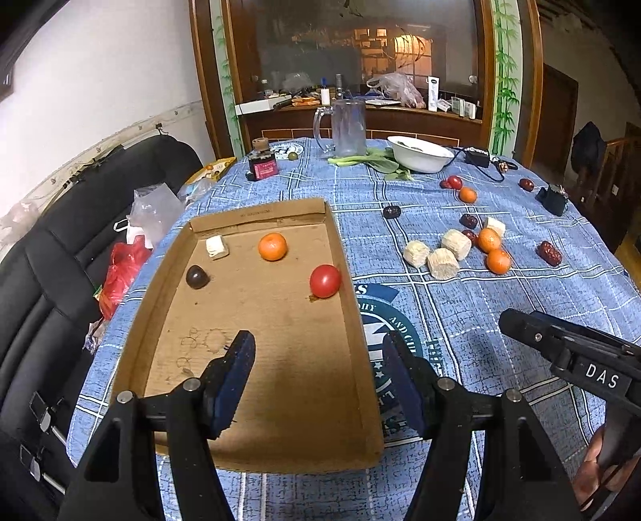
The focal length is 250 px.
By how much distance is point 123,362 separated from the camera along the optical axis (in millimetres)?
157

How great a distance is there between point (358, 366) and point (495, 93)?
1.321 metres

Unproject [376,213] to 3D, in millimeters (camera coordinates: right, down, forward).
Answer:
(86, -86, 361)

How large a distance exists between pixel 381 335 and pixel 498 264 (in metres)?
0.172

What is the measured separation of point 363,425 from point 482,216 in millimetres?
371

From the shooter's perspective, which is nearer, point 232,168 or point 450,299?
point 450,299

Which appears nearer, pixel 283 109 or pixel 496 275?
pixel 496 275

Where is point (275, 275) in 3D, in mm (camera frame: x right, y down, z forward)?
(-49, 6, 270)

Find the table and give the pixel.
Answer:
[480,320]

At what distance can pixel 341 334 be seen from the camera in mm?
210

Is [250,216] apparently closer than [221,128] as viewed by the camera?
Yes

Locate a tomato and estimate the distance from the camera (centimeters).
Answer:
(324,281), 23.1 centimeters

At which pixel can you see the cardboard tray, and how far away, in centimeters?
(353, 320), 19.5 centimeters

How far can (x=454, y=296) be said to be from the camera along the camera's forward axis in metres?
0.230

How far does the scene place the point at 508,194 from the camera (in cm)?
40.0

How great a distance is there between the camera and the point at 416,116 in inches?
32.70

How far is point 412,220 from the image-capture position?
339 millimetres

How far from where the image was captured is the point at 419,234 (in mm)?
309

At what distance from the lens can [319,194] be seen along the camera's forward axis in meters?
0.394

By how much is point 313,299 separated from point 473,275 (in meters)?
0.189
